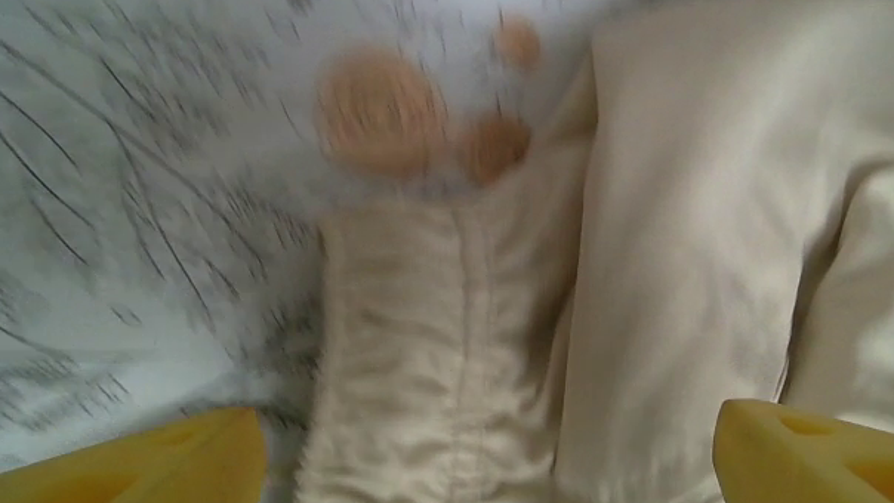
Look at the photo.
If the gripper moves 15 centimetres in the direction it points, is it still short of the beige cloth @ <696, 280>, or not? Yes or no?
no
In which lateral direction, left or right, does the beige cloth @ <696, 280> sit relative to the gripper?
right
